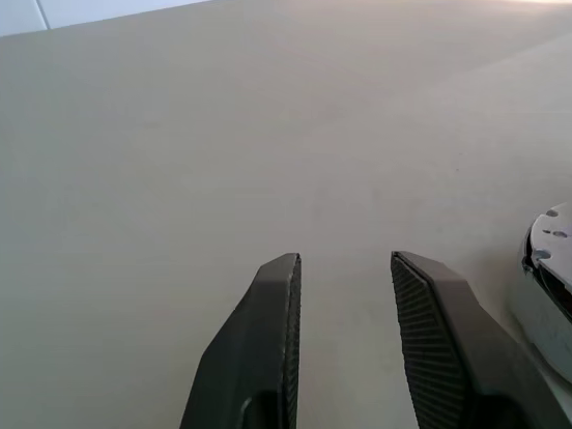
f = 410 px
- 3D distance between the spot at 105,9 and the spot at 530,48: 49.9 centimetres.
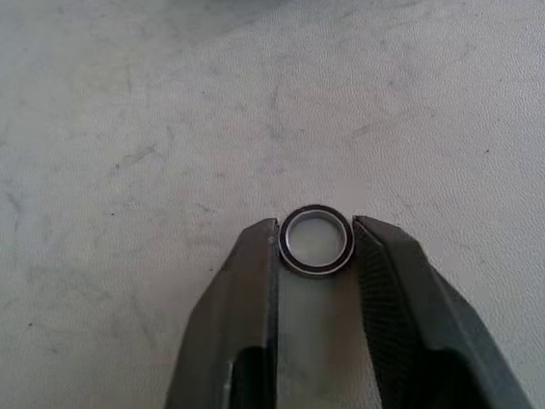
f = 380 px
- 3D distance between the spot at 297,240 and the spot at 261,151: 3.2 centimetres.
